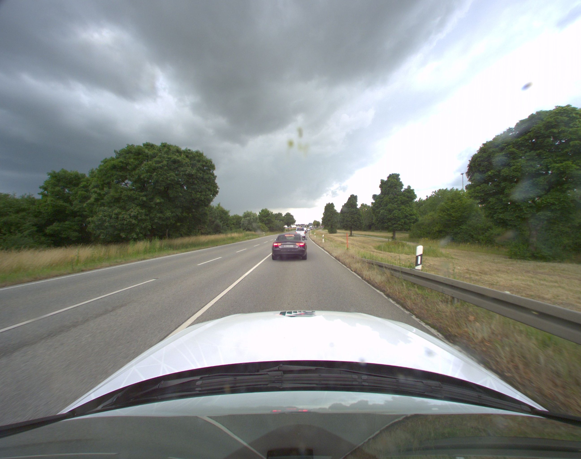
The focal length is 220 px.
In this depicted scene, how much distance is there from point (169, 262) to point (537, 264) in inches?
860

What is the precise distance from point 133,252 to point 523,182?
29970 mm

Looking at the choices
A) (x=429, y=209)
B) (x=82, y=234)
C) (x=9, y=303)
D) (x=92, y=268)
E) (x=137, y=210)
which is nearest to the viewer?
(x=9, y=303)

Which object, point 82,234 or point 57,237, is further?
point 82,234

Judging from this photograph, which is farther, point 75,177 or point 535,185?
point 75,177

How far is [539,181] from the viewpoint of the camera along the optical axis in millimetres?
13340

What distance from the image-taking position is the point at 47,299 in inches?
200

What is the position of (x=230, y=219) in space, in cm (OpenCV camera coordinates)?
(-1698, -225, 5716)

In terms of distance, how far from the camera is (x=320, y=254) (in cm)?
1348

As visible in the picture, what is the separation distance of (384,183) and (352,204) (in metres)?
19.2

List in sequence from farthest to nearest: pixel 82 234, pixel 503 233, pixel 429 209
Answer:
pixel 429 209 > pixel 82 234 > pixel 503 233

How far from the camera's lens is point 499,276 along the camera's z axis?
10859mm

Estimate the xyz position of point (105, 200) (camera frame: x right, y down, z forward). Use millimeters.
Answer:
(-15765, -2245, 18105)

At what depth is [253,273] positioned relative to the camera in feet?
25.2

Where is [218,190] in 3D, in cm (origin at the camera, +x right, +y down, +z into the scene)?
(-858, -421, 2439)

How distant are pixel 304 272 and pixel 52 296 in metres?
6.74

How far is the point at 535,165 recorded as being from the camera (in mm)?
13752

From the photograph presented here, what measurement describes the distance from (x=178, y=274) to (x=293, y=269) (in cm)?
424

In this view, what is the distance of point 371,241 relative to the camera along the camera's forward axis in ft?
116

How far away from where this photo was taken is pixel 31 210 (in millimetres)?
24379

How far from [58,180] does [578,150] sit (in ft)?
146

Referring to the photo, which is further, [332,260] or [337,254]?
[337,254]

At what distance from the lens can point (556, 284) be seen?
30.7 ft
